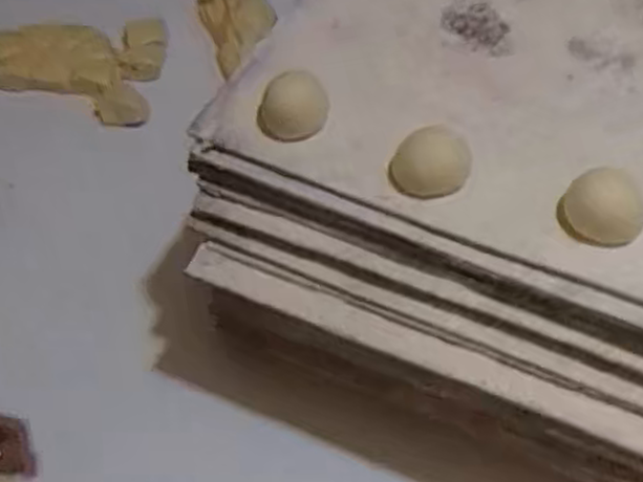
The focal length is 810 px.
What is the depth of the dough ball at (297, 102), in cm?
56.5
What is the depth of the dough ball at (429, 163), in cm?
53.0
